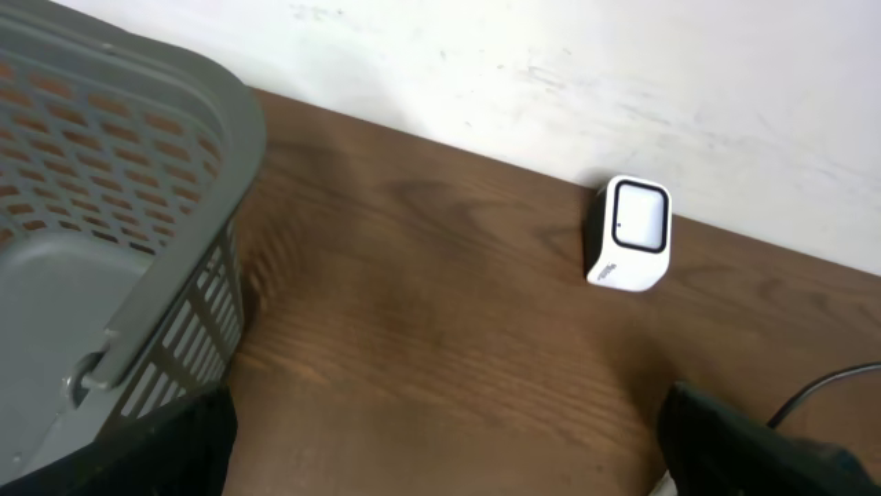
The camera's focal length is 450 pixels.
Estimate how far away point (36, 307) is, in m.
0.42
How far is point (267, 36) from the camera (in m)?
0.55
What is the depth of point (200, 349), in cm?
33.5
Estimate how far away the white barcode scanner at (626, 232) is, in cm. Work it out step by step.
Real size ≈ 14.0 cm
Endpoints: (624, 289), (630, 176)
Size in the image = sqrt((630 - 624)^2 + (289 - 176)^2) = 113 px
Depth = focal length * real size / size in the image = 450 * 14.0 / 113 = 55.8 cm
